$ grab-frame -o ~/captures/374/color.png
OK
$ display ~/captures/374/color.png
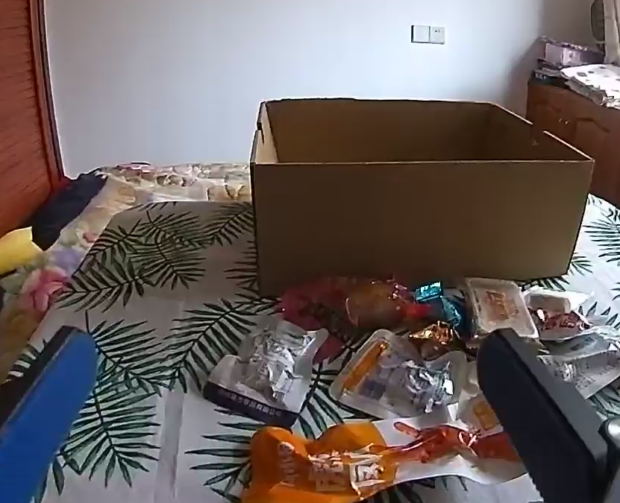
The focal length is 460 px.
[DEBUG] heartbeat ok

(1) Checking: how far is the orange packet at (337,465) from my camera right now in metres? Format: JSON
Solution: {"answer_m": 0.222}
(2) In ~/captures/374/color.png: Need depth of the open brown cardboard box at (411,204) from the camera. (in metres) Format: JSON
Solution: {"answer_m": 0.352}
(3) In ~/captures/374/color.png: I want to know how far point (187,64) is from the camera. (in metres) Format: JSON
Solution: {"answer_m": 1.968}
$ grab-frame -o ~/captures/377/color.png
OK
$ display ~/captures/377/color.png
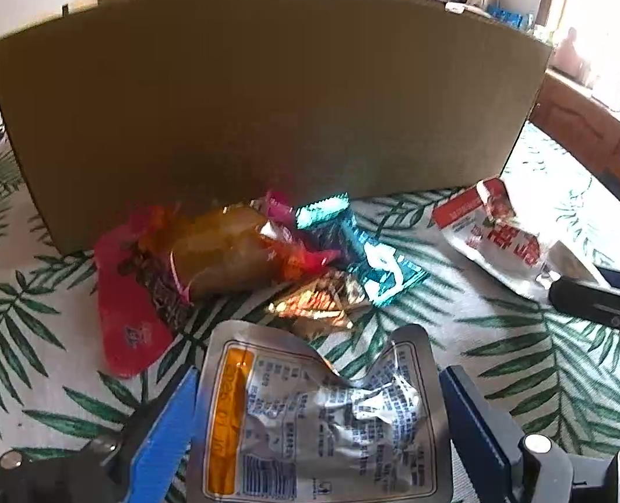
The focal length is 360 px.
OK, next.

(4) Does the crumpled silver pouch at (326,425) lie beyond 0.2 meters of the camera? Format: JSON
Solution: {"answer": false}
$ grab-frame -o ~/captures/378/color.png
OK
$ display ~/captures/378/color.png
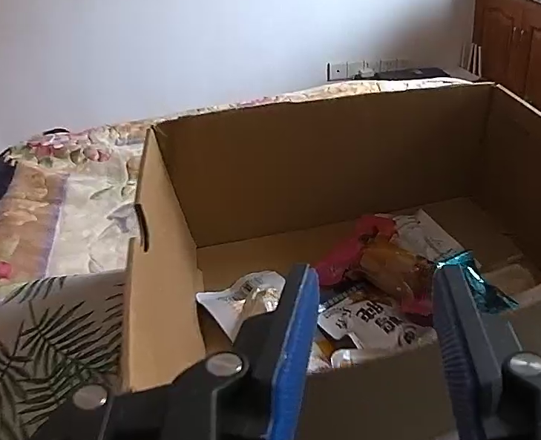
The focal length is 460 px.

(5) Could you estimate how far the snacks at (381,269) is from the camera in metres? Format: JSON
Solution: {"answer_m": 0.324}
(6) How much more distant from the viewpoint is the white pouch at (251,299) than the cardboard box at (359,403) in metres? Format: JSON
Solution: {"answer_m": 0.146}
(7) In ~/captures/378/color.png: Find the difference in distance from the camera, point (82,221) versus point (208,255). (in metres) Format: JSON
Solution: {"answer_m": 0.473}
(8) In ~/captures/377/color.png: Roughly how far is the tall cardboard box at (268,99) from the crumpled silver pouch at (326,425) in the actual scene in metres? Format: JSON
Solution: {"answer_m": 0.128}
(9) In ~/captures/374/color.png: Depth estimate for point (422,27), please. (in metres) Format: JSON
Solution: {"answer_m": 1.951}
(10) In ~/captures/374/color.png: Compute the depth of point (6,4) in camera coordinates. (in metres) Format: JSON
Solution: {"answer_m": 0.822}
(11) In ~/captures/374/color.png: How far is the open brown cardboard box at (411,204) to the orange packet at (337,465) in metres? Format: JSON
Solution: {"answer_m": 0.207}
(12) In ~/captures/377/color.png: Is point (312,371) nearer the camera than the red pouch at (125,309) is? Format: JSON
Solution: {"answer": true}
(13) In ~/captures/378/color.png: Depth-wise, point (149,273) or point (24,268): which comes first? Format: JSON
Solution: {"answer": "point (149,273)"}
